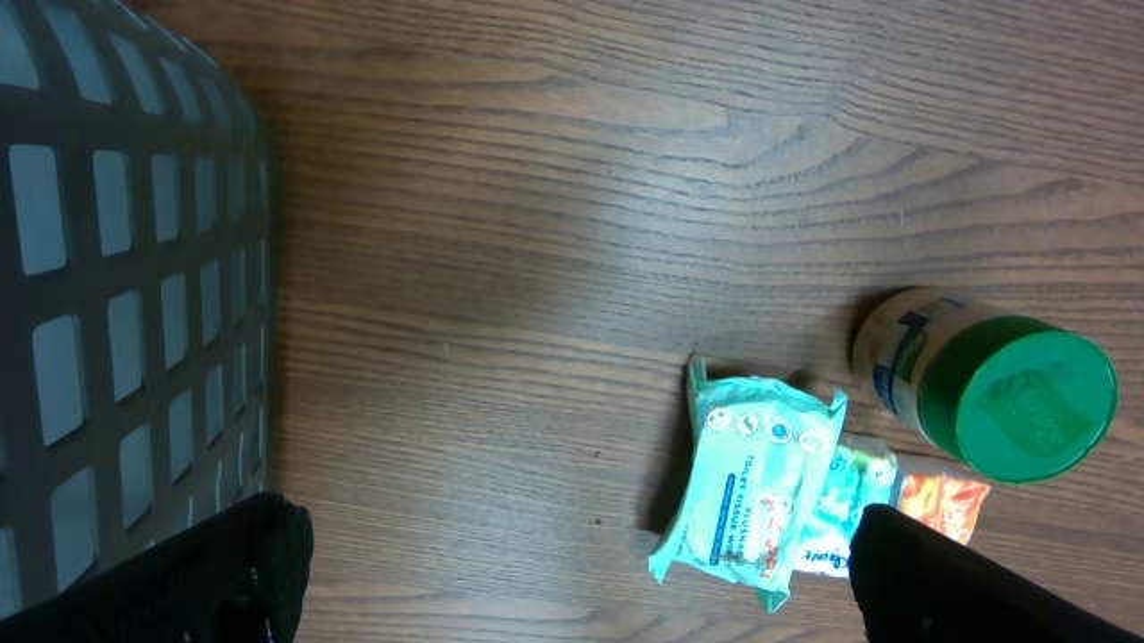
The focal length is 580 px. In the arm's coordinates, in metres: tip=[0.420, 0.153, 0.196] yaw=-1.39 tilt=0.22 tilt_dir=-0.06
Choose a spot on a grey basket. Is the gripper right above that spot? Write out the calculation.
Grey basket: at (140, 184)
Spot straight below the gripper: (549, 295)
Error right in the picture: about -0.106 m
Error up in the picture: about 0.054 m
Picture right, in the arm's axes = (cos(yaw), sin(yaw)) = (cos(-1.39), sin(-1.39)) = (0.180, -0.984)
Picture up, in the arm's axes = (-sin(yaw), cos(yaw)) = (0.984, 0.180)
Move = error right * picture right + error up * picture up = -0.106 * (0.180, -0.984) + 0.054 * (0.984, 0.180) = (0.034, 0.114) m
Goal = tip + move = (0.420, 0.153) + (0.034, 0.114) = (0.454, 0.267) m
Length of the move = sqrt(0.034^2 + 0.114^2) = 0.119 m
Lined up (within 0.02 m)? 0.119 >= 0.02, so no
